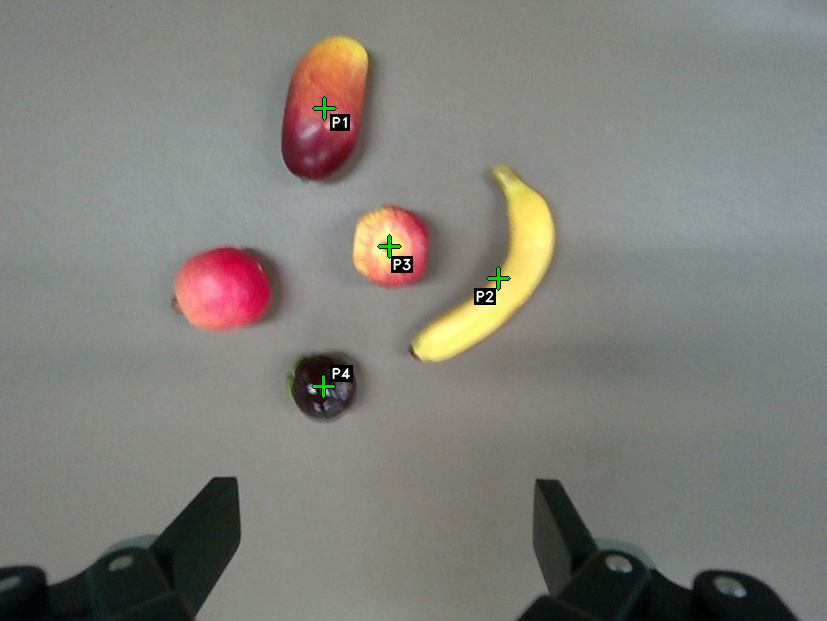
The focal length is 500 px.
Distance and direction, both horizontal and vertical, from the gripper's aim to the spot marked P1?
left by 6.6 centimeters / up by 21.0 centimeters
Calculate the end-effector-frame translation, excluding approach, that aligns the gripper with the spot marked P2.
right by 8.1 centimeters / up by 7.0 centimeters
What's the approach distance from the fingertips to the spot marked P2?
28.9 centimeters
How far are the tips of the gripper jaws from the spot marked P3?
27.7 centimeters
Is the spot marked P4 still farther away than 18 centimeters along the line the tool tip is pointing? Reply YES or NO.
YES
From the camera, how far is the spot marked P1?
40.7 centimeters
